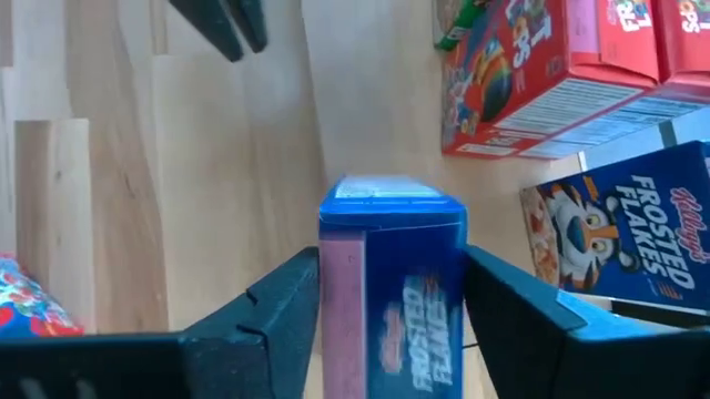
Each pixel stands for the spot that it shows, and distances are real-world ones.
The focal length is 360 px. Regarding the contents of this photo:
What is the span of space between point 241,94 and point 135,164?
0.299ft

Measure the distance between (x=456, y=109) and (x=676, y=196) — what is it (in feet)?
0.402

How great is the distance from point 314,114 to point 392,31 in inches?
3.40

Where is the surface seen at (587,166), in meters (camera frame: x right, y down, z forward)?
(0.170, -0.025, 0.270)

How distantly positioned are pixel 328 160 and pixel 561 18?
148 millimetres

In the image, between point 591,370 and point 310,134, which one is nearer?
point 591,370

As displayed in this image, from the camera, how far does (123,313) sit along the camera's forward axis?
0.785ft

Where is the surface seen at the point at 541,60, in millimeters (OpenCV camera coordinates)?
(77, -60, 154)

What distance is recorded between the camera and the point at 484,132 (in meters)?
0.203

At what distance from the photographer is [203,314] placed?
9.81 inches

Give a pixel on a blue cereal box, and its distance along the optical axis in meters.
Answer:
(395, 289), 0.095 meters

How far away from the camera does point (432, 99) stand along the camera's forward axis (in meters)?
0.259

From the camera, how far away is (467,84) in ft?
0.725

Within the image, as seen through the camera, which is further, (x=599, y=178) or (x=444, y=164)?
(x=444, y=164)

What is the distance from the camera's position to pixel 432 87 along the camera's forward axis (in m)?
0.261

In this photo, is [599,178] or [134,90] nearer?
[599,178]

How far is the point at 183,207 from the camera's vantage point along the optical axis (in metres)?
0.257

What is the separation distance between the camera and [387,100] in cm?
25.3
